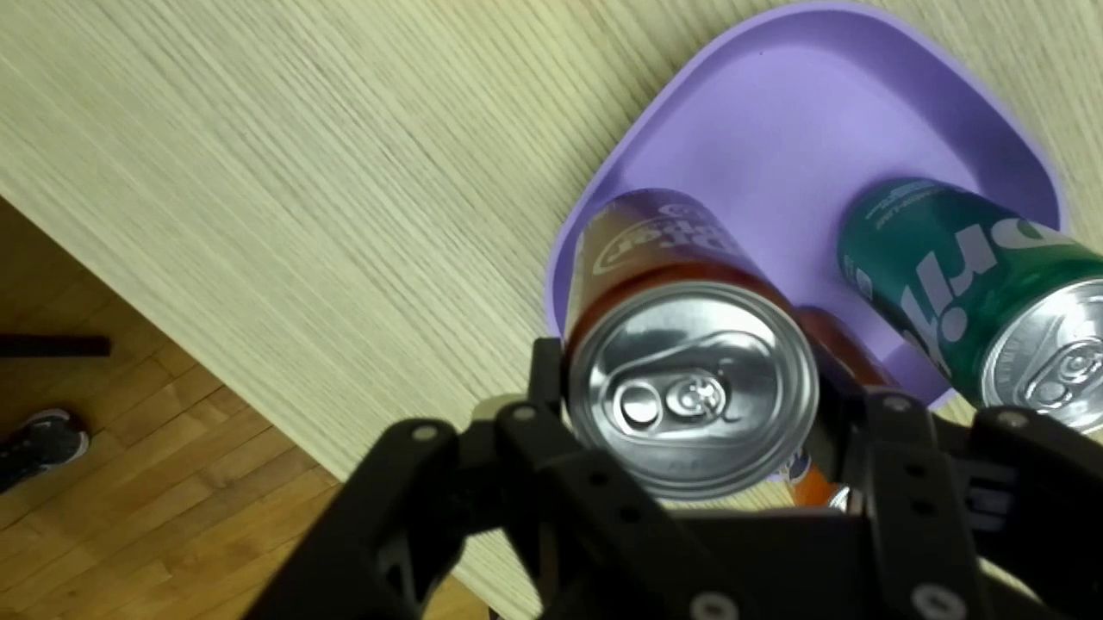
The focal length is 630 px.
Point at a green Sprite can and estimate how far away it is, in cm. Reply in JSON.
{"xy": [965, 267], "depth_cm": 20.1}
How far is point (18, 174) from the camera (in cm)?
27.3
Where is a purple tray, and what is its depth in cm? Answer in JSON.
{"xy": [810, 121], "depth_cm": 25.2}
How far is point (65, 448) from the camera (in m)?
1.18
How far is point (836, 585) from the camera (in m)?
0.08
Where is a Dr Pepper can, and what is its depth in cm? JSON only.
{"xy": [689, 344], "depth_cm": 13.7}
